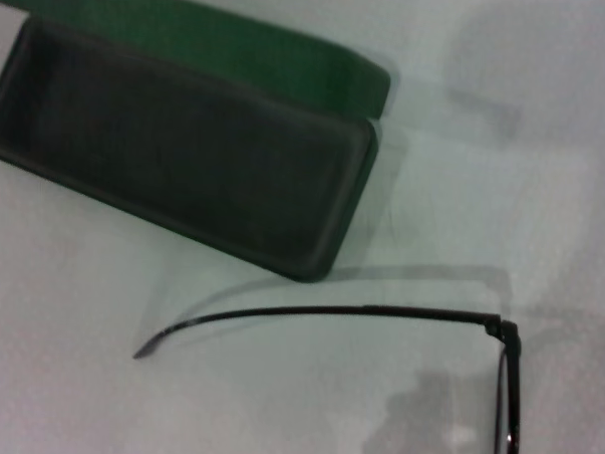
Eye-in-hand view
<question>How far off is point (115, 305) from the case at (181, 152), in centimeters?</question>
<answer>7.2 centimeters</answer>
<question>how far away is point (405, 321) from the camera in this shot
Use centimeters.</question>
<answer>23.0 centimeters</answer>
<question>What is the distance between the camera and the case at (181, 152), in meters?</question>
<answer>0.244 meters</answer>
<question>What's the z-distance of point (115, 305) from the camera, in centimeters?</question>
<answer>25.9 centimeters</answer>
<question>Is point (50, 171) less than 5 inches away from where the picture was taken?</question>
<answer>no</answer>
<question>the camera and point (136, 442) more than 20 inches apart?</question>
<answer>no</answer>
